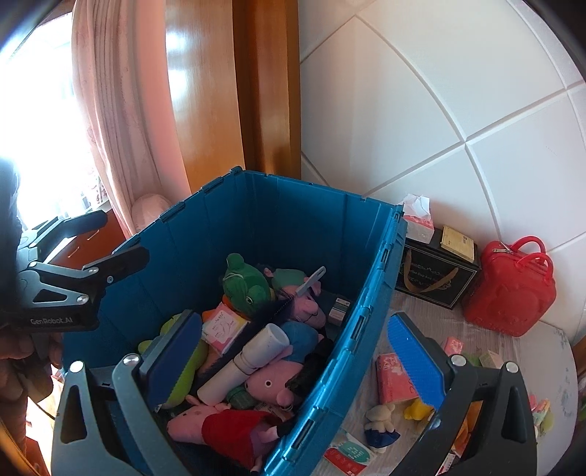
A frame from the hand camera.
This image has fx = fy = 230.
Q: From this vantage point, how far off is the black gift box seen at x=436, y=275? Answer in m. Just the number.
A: 0.505
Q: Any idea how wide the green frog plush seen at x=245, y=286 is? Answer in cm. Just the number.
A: 8.9
